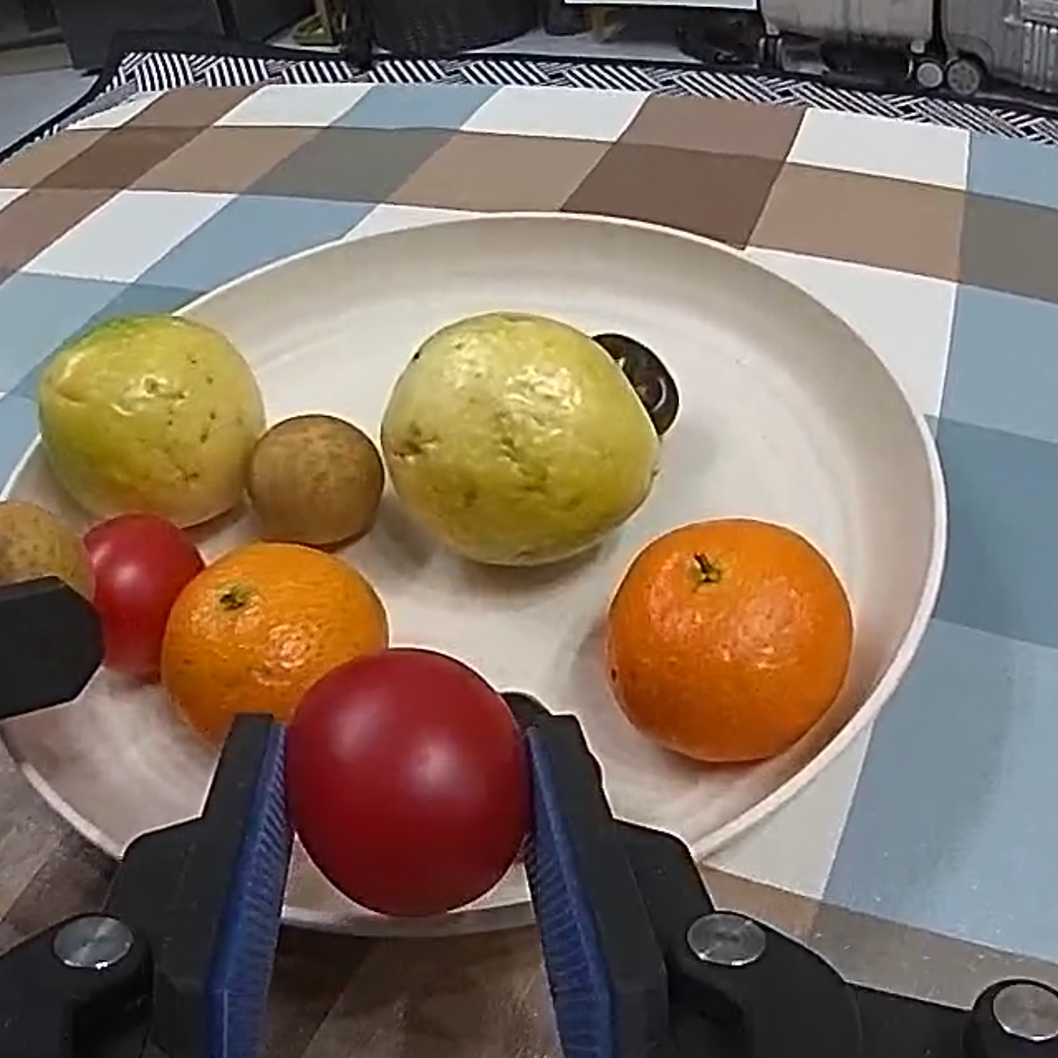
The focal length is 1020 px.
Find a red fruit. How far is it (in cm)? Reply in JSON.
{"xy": [404, 765], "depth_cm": 11.5}
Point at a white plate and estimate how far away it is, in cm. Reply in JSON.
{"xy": [800, 429], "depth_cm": 22.4}
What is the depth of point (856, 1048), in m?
0.06
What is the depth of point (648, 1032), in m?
0.07
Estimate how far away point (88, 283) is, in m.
0.37
